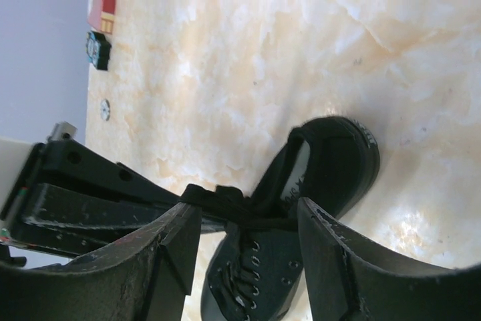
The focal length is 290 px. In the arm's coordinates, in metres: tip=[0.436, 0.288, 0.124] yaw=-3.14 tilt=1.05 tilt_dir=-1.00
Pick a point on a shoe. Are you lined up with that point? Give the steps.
Shoe: at (322, 170)
Going straight down, the gripper lands at: (300, 192)
Offset right in the image ≈ 0.012 m
Offset up in the image ≈ 0.014 m
Image right, in the arm's axes = (cos(yaw), sin(yaw)) = (cos(-3.14), sin(-3.14)) = (-1.000, -0.002)
Image up, in the arm's axes = (-sin(yaw), cos(yaw)) = (0.002, -1.000)
Move = offset right * image right + offset up * image up = 0.012 * (-1.000, -0.002) + 0.014 * (0.002, -1.000) = (-0.012, -0.014) m
New position = tip + move = (0.436, 0.288) + (-0.012, -0.014) = (0.424, 0.274) m
Length of the move = sqrt((-0.012)^2 + (-0.014)^2) = 0.018 m
Lined up (within 0.02 m)? 0.018 < 0.02, so yes
